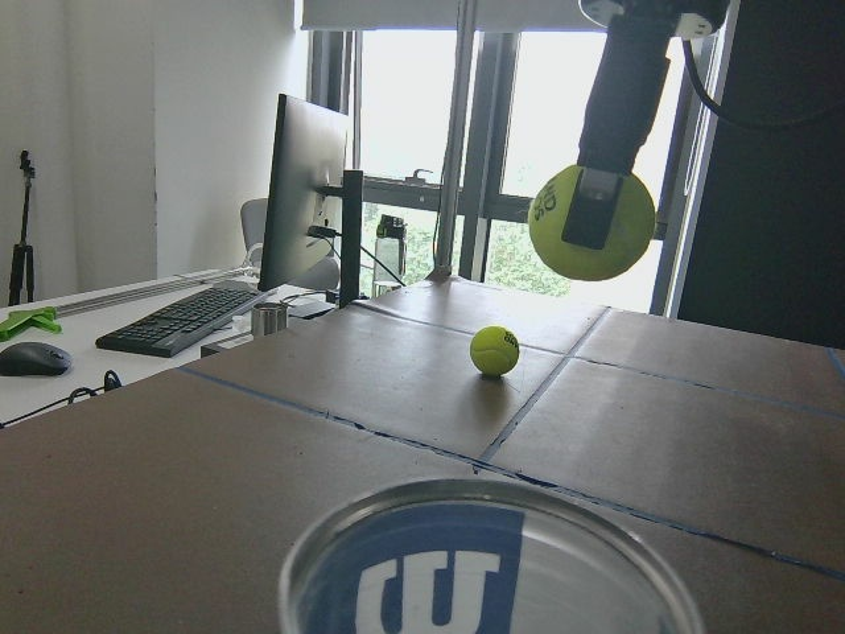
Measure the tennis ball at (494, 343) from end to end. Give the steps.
Physical size ~ 6.7 cm
Edges: (494, 325), (494, 375)
Size in pixels = 375 - 325 = 50 px
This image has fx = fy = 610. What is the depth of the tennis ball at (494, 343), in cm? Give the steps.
Distance from the camera = focal length * physical size / size in pixels = 610 * 6.7 / 50 = 81.7 cm
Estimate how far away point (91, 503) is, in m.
0.475
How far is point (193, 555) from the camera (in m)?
0.429
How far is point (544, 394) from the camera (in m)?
0.788
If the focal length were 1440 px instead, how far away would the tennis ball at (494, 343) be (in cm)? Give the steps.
Distance from the camera = focal length * physical size / size in pixels = 1440 * 6.7 / 50 = 193.0 cm
